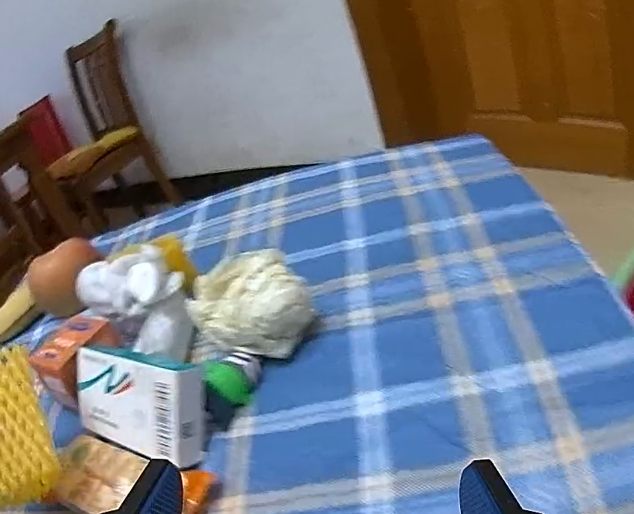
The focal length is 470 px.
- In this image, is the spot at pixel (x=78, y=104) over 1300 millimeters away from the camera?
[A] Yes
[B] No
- [A]
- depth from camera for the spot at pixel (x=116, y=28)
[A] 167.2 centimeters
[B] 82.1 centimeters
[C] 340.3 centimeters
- [A]
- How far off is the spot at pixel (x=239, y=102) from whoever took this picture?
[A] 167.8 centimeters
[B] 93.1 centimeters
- [A]
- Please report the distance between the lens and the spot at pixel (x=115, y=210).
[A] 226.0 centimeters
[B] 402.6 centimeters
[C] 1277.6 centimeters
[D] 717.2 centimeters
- [A]
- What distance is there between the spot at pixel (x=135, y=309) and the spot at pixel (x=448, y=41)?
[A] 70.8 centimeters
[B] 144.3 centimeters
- [B]
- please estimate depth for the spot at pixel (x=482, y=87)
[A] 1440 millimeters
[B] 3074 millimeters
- [A]
